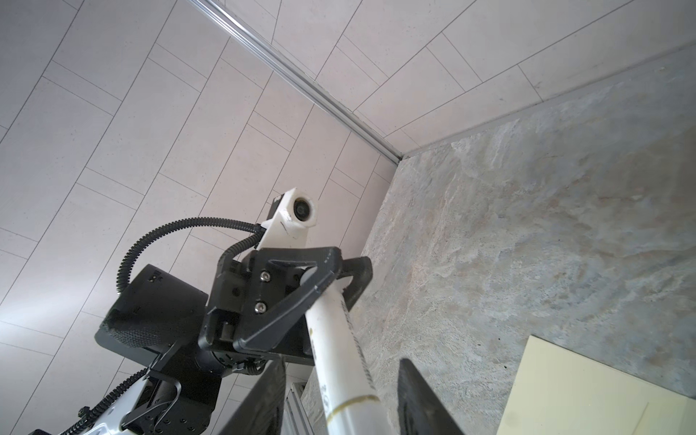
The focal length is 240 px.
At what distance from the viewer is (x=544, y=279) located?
30.5cm

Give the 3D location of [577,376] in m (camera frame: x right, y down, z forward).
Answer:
(0.244, 0.133, 0.245)

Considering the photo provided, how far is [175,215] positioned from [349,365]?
643mm

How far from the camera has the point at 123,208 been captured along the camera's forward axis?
56.7 cm

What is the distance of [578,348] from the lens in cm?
25.4

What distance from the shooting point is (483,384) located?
31.3cm

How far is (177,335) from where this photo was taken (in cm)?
21.0

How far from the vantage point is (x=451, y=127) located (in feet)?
1.960

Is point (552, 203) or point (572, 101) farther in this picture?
point (572, 101)

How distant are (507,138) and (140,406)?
627 mm

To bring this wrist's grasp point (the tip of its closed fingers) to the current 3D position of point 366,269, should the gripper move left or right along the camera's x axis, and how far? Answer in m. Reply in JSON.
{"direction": "right", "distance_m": 0.021}

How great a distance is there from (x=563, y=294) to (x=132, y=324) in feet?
1.432

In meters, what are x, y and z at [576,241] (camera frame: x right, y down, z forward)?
(0.291, 0.008, 0.293)

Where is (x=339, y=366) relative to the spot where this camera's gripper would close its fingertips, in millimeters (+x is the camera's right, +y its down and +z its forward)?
(3, 7, 19)

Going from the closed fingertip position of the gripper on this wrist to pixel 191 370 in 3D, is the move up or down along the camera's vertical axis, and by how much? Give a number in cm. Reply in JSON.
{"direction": "down", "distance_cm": 6.6}

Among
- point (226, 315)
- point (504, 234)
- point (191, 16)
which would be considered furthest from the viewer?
point (191, 16)

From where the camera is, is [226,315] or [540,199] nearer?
[226,315]

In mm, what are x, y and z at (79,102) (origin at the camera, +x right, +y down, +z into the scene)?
(-556, -272, 532)

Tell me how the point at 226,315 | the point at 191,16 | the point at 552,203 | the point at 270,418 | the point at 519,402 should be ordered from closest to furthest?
the point at 270,418 < the point at 226,315 < the point at 519,402 < the point at 552,203 < the point at 191,16

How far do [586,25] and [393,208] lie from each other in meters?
0.436

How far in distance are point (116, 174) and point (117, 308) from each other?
53.0 cm

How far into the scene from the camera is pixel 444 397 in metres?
0.346

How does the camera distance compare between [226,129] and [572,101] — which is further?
[226,129]

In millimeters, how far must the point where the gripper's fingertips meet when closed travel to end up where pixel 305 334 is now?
93

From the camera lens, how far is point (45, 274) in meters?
0.523

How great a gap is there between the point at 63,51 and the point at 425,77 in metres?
0.763

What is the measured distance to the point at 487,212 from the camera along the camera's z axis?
1.361ft
